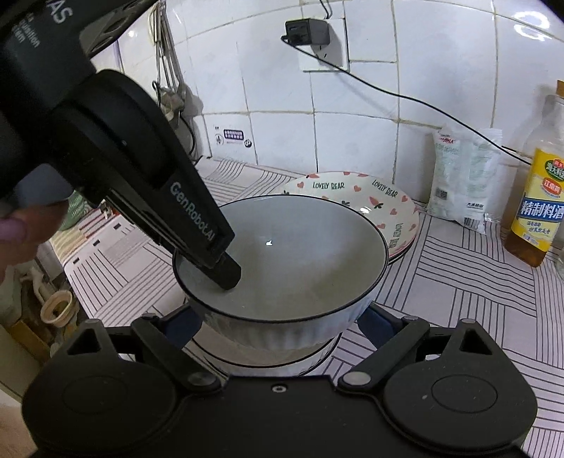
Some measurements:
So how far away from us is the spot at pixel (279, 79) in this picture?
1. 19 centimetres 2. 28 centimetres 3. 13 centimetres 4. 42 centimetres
4.
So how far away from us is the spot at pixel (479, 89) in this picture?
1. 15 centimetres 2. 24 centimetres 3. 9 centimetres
2.
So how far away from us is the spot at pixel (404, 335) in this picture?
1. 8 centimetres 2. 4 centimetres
1.
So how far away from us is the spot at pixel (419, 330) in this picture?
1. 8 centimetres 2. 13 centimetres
1.
